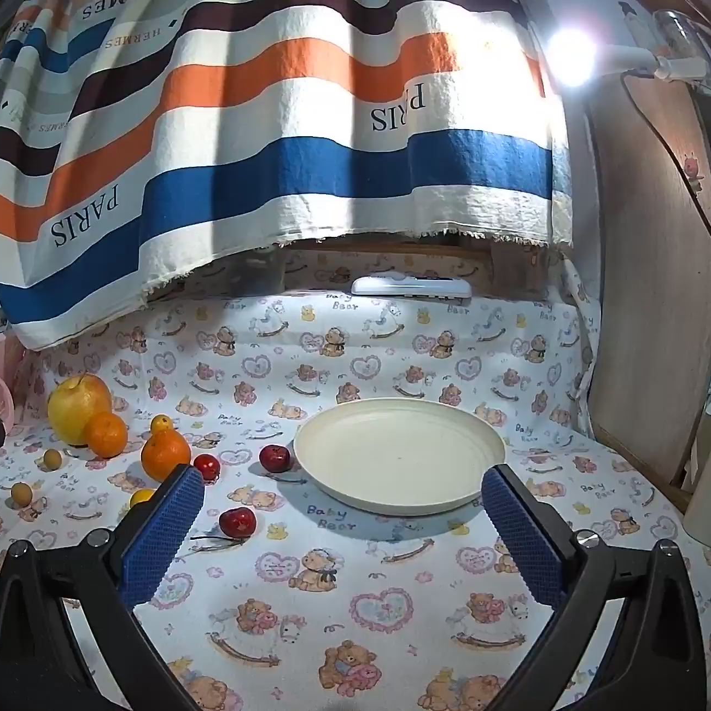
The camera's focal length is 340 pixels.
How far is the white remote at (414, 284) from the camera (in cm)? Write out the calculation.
Real size ≈ 13.6 cm
Opposite edges: (353, 282), (470, 287)
Size in the image = √((470 − 353)² + (287 − 282)²) = 117 px
Depth = focal length × real size / size in the image = 340 × 13.6 / 117 = 39.5 cm
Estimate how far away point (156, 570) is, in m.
0.064
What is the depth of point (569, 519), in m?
0.215
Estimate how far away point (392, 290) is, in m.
0.372
